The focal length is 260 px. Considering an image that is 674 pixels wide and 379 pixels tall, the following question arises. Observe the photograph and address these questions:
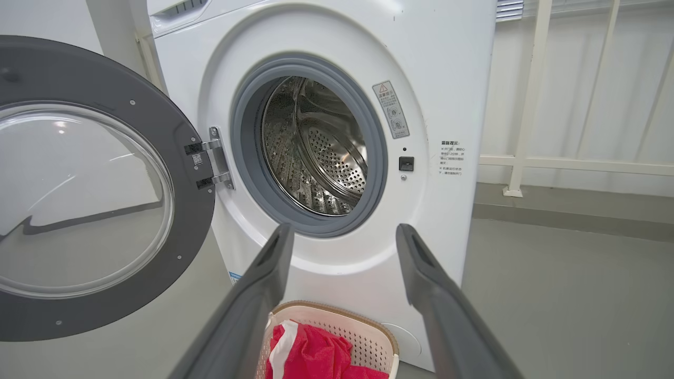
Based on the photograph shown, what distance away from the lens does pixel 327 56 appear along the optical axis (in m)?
0.393

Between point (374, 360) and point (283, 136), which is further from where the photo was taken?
point (283, 136)

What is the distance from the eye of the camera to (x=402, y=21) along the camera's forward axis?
31.6 centimetres

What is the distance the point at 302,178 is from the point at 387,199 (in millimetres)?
483

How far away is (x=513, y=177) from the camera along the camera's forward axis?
1.156m

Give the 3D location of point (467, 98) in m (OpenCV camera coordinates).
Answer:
(0.167, -0.141, 0.320)

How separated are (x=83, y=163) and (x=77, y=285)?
211 mm

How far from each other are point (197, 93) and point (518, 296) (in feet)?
3.259

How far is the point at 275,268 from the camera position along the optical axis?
85 mm

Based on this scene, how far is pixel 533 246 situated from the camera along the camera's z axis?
96.6 cm

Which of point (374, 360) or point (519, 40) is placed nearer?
point (374, 360)

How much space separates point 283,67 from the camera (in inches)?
16.96

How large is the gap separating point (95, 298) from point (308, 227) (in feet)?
1.336

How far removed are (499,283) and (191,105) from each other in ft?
3.229

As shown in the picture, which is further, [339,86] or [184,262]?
[184,262]

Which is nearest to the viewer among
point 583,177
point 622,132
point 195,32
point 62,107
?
point 62,107

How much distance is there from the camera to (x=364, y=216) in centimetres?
48.2

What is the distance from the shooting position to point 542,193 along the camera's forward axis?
118.5 cm

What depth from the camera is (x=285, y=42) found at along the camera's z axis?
1.356 ft

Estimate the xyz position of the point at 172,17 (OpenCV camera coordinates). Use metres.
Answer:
(-0.313, -0.379, 0.489)

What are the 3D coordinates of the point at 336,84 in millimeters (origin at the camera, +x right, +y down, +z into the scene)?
(3, -197, 400)

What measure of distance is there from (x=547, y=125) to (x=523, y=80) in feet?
0.758

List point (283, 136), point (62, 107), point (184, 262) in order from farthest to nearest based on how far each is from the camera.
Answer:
point (283, 136) → point (184, 262) → point (62, 107)
